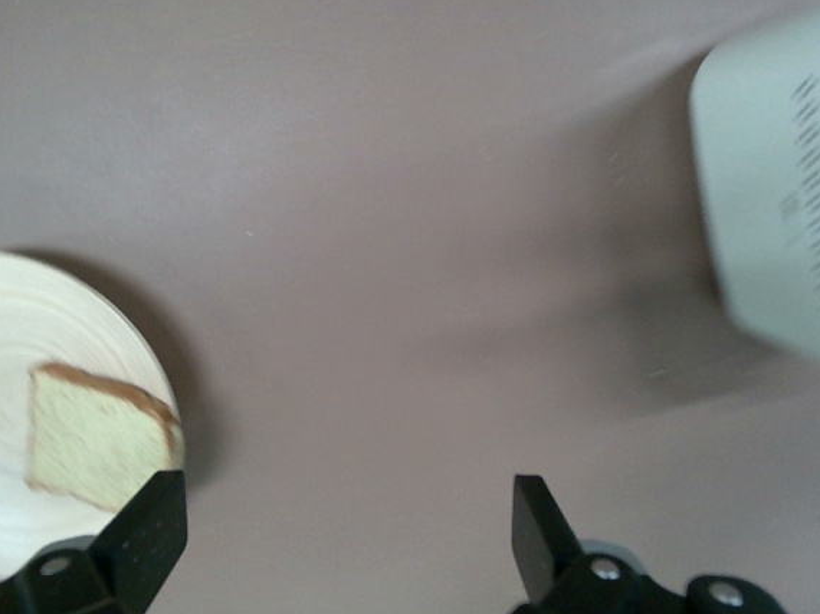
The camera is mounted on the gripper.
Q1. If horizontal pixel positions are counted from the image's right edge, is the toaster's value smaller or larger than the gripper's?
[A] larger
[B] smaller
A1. [B]

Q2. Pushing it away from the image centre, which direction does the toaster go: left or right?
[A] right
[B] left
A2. [A]

